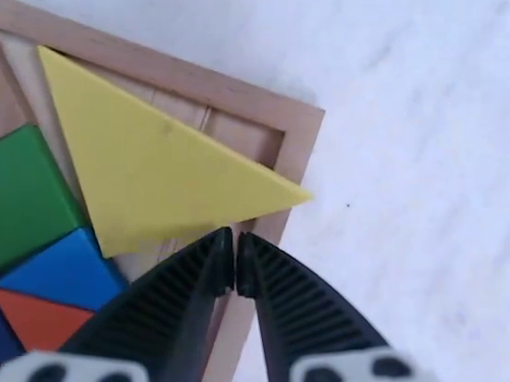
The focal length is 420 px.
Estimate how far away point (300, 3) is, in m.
0.132
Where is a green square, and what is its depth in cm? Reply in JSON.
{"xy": [12, 203], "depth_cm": 13.2}
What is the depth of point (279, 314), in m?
0.090
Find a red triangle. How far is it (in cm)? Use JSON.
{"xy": [43, 324], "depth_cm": 13.4}
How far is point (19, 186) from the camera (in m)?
0.131
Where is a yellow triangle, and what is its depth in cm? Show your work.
Position in the image: (157, 178)
Edges: (103, 253), (176, 121)
Apparent size = sqrt((176 - 103)^2 + (253 - 121)^2) = 151 px
Real size: about 4.9 cm
Depth = focal length * real size / apparent size = 420 * 4.9 / 151 = 13.6 cm
